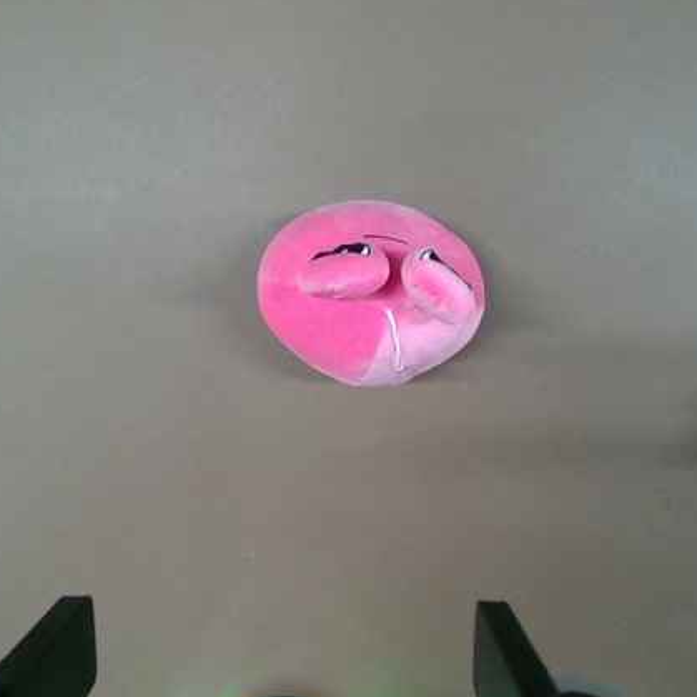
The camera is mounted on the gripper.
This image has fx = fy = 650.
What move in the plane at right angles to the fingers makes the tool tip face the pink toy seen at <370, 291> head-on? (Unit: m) 0.04 m right; 0.11 m up.
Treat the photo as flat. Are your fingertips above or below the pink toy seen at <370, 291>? Below.
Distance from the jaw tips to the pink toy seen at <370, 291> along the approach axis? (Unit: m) Approx. 0.29 m.
